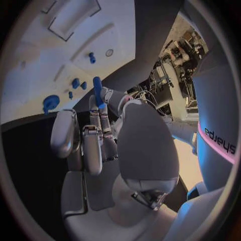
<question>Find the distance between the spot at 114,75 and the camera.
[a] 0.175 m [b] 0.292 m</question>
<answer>[b]</answer>
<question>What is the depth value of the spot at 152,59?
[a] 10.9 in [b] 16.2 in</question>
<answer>[a]</answer>
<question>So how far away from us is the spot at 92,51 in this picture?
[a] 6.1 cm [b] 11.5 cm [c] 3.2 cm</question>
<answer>[b]</answer>
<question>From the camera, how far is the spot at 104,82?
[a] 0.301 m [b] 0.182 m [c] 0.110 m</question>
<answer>[a]</answer>
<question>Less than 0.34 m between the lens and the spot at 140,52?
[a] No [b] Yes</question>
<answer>[b]</answer>
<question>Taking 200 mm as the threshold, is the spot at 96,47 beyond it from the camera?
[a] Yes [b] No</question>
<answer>[b]</answer>
